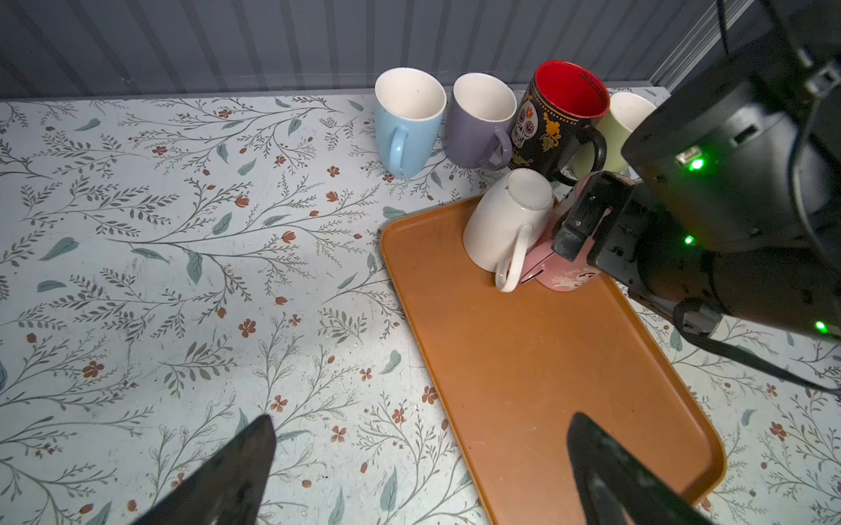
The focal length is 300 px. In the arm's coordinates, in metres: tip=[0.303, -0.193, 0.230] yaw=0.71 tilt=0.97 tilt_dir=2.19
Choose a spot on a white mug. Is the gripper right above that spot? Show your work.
White mug: pixel (509, 217)
Spot straight below the gripper: (385, 435)
Gap right in the image ≈ 0.111 m
Gap up in the image ≈ 0.181 m
Image right, in the arm's axes = (cos(yaw), sin(yaw)) = (cos(0.71), sin(0.71)) = (0.758, 0.652)
Image up, in the arm's axes = (-sin(yaw), cos(yaw)) = (-0.652, 0.758)
Move = gap right · image right + gap up · image up = 0.111 · (0.758, 0.652) + 0.181 · (-0.652, 0.758) = (-0.034, 0.210) m
Goal = tip + move = (0.303, -0.193) + (-0.034, 0.210) = (0.269, 0.017) m
Distance to move = √((-0.034)² + 0.210²) = 0.213 m
Lined up (within 0.02 m)? 0.213 ≥ 0.02, so no
